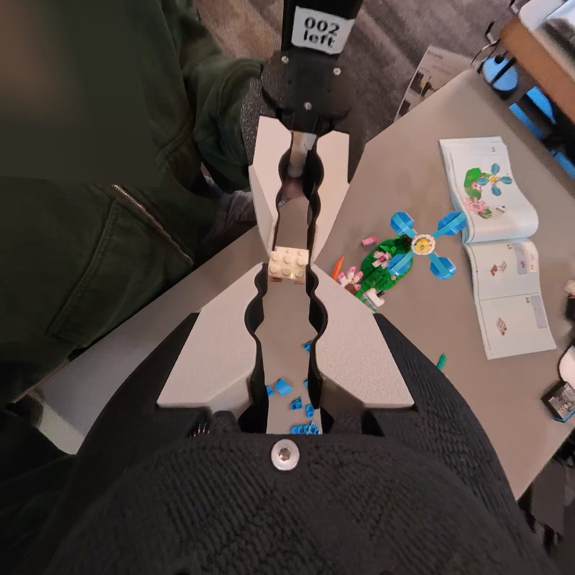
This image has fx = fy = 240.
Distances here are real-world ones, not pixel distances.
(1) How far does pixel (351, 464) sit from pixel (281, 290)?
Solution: 12.8 inches
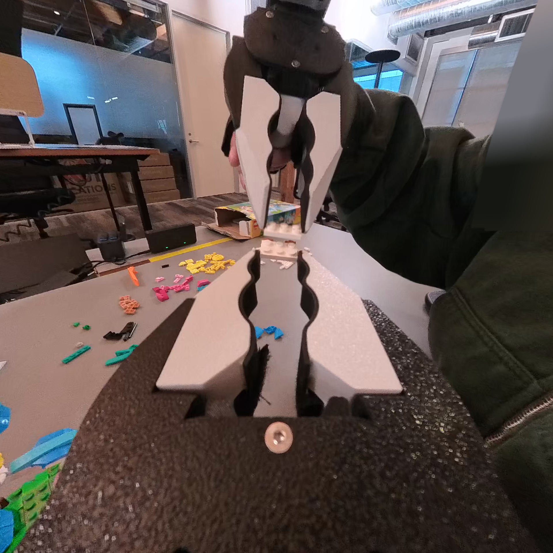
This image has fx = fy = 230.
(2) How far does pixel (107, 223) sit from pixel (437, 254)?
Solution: 137.9 inches
